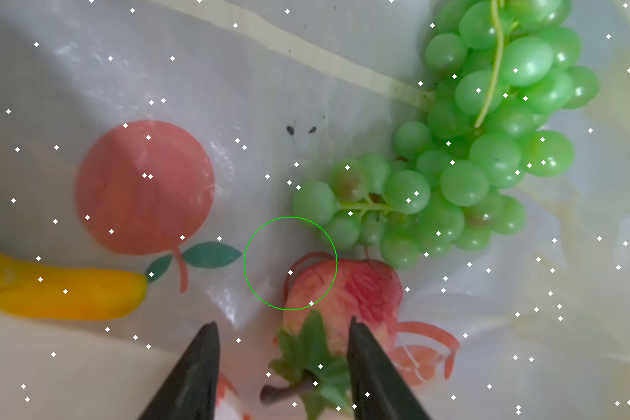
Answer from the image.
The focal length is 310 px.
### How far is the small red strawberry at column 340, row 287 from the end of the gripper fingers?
Something like 3.9 cm.

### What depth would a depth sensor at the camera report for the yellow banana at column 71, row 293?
Around 9.0 cm.

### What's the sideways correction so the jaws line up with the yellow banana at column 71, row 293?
6.0 cm left, roughly.

